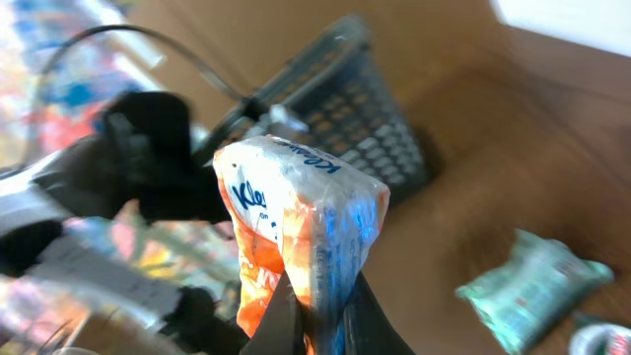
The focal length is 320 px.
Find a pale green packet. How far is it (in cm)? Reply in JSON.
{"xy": [525, 294], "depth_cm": 31.6}
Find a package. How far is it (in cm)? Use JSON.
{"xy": [308, 205], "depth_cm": 7.2}
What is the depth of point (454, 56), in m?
0.84
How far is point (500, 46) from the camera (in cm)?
72.3
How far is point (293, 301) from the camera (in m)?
0.07
